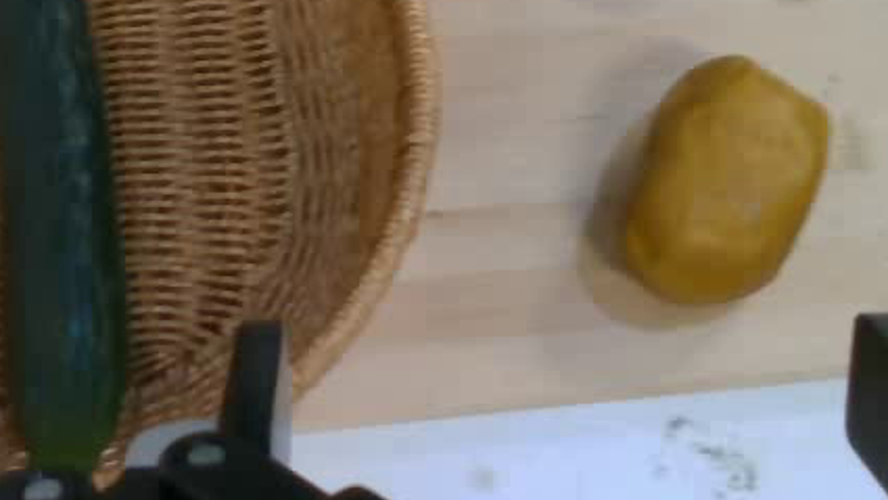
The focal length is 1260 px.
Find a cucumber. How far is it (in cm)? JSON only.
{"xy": [49, 109], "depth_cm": 42.7}
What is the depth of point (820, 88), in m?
0.483
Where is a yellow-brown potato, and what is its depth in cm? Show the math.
Position in the image: (736, 145)
Opposite edges: (686, 302), (763, 70)
Size in pixels = sqrt((763 - 686)^2 + (302 - 70)^2) = 244 px
Actual size ≈ 8.3 cm
Distance from the camera = focal length * actual size / size in pixels = 1260 * 8.3 / 244 = 42.9 cm
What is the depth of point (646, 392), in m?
0.438
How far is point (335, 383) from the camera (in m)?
0.438
